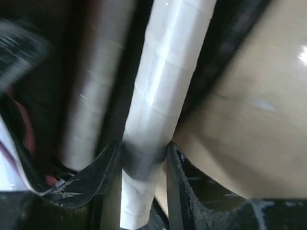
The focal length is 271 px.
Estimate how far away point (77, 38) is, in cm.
13.1
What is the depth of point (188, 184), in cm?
8.6
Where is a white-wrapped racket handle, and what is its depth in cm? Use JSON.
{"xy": [180, 63], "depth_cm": 11.4}
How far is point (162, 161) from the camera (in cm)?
14.2
